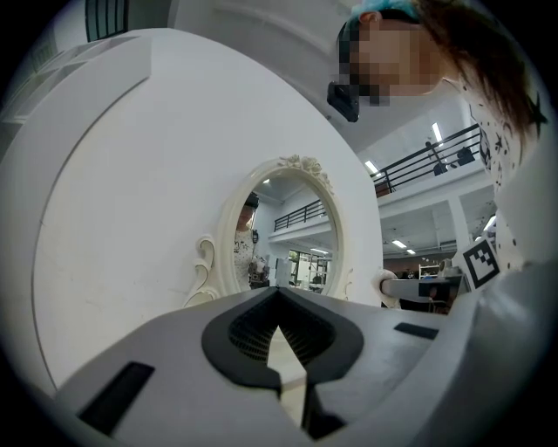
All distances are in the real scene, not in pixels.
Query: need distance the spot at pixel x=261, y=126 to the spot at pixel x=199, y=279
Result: ~62.3cm
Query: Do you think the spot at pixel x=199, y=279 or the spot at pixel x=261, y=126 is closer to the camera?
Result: The spot at pixel x=199, y=279
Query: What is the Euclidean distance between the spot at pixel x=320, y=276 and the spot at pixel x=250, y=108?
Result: ~82.9cm
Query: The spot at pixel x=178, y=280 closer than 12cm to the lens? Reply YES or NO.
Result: NO
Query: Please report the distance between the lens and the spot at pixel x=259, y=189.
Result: ~43.1cm
